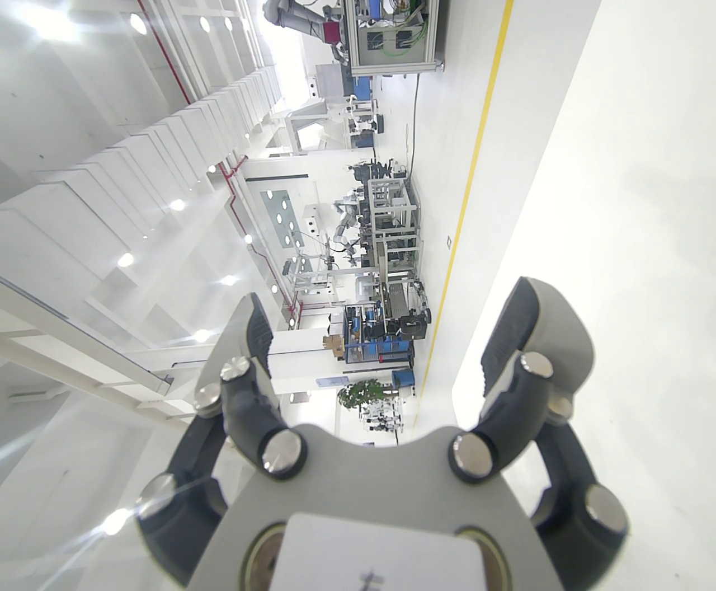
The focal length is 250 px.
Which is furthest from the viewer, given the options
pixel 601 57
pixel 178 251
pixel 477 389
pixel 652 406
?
pixel 178 251

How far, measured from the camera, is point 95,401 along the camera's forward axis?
323.0cm

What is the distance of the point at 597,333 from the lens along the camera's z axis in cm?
26.4

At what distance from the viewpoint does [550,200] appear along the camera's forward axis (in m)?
0.32

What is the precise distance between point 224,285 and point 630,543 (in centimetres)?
650.3

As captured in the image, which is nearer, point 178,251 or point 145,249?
point 145,249

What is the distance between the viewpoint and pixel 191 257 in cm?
450.7

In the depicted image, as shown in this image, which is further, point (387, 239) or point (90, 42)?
point (387, 239)

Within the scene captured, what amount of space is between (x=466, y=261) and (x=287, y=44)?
525.4 cm

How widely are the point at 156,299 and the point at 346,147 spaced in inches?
201.09

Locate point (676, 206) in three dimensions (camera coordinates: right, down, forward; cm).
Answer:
(22.3, -5.3, 18.7)

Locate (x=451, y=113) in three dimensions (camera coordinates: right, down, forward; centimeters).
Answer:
(68.8, -156.2, 237.6)

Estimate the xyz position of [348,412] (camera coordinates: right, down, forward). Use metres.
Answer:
(-0.889, 3.813, 6.985)

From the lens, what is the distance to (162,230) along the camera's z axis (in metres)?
3.76

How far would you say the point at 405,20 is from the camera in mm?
2306

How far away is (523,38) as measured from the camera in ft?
4.43

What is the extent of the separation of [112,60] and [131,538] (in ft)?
19.78

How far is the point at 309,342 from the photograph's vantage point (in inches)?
239.83

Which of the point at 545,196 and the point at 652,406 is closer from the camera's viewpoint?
the point at 652,406

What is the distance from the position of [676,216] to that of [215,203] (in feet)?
19.55

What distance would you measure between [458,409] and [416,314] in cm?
385.3

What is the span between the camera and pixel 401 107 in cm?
429.4

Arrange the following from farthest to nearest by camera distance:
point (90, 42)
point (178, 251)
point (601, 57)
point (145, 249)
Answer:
1. point (178, 251)
2. point (145, 249)
3. point (90, 42)
4. point (601, 57)
